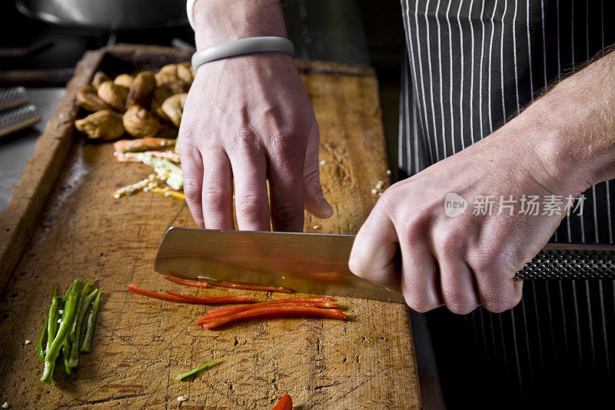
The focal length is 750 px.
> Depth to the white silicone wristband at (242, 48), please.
Roughly 55.8 centimetres.
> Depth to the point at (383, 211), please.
Roughly 44.6 centimetres.
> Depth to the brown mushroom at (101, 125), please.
Roughly 71.6 centimetres.
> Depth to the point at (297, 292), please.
Roughly 56.0 centimetres.
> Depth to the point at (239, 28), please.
Roughly 57.2 centimetres.
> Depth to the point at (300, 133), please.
Roughly 54.2 centimetres.
